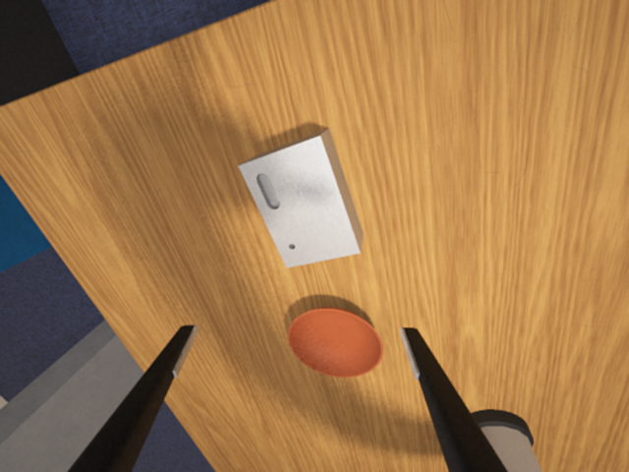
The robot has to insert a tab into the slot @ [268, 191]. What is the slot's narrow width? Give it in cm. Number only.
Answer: 1.3
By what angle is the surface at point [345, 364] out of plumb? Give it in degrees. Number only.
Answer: 46
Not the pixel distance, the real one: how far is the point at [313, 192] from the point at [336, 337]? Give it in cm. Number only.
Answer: 23.3
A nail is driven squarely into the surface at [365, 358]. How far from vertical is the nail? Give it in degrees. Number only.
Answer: 45
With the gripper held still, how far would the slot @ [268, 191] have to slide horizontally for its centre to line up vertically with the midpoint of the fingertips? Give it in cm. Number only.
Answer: 7.1
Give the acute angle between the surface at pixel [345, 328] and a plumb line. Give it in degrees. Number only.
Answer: 90
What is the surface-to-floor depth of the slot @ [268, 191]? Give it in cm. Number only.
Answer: 0.8
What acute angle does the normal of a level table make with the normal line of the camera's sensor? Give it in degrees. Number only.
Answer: 31
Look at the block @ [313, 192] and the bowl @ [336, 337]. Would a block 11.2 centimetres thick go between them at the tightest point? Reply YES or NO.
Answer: NO
